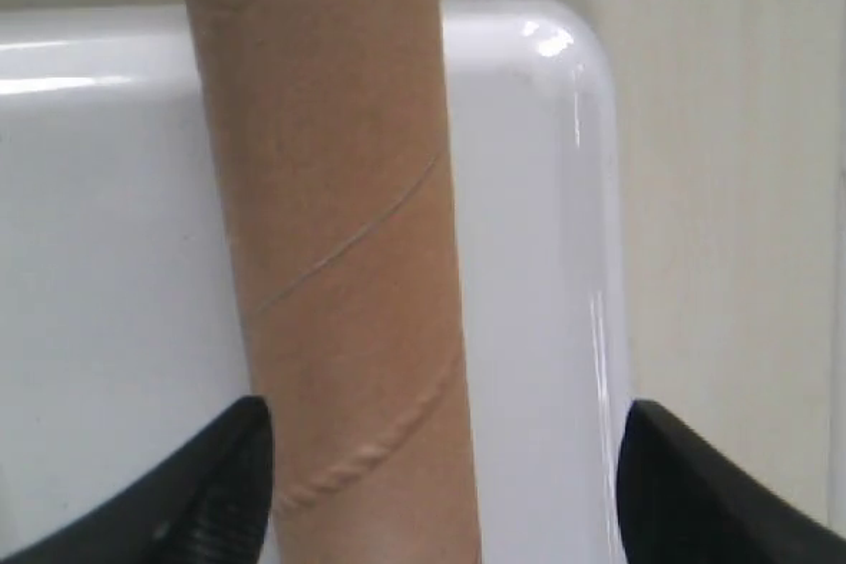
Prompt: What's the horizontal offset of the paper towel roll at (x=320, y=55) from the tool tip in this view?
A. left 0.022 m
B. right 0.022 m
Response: A.

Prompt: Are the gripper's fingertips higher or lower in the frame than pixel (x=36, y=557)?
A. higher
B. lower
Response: A.

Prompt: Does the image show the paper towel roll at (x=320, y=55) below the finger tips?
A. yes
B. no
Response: B.

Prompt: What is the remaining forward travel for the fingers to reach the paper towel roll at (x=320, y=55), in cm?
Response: 2.5 cm

